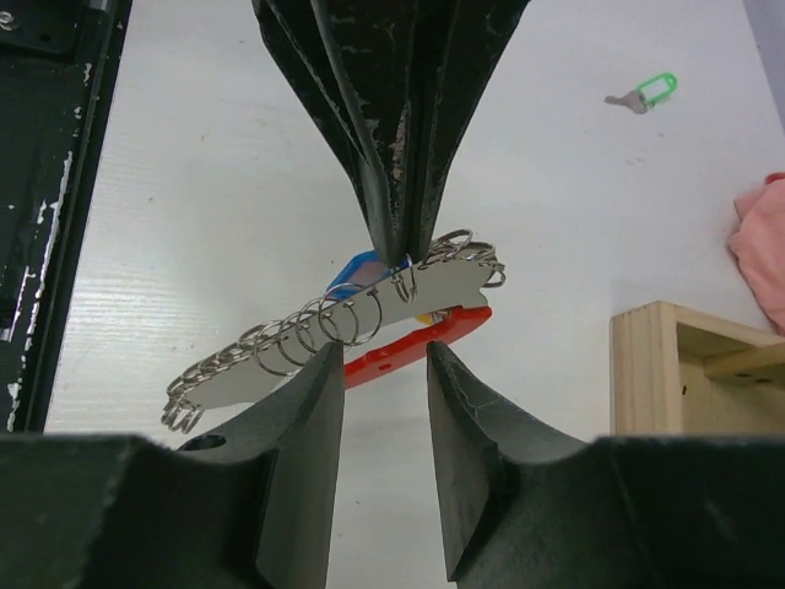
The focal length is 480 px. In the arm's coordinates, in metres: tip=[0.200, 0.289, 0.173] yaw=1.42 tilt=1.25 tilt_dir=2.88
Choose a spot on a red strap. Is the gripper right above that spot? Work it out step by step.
Red strap: at (461, 322)
Where the gripper would land: (300, 406)
Error right in the picture ≈ 0.037 m
Error up in the picture ≈ 0.018 m
Picture right, in the arm's axes = (cos(yaw), sin(yaw)) = (cos(1.42), sin(1.42)) = (0.150, 0.989)
Picture up, in the arm's axes = (-sin(yaw), cos(yaw)) = (-0.989, 0.150)
Move = error right * picture right + error up * picture up = 0.037 * (0.150, 0.989) + 0.018 * (-0.989, 0.150) = (-0.012, 0.039) m
Target = tip + move = (0.200, 0.289) + (-0.012, 0.039) = (0.188, 0.328) m
Distance to move = sqrt((-0.012)^2 + 0.039^2) = 0.041 m
Lined up (within 0.02 m)? 0.041 >= 0.02, so no
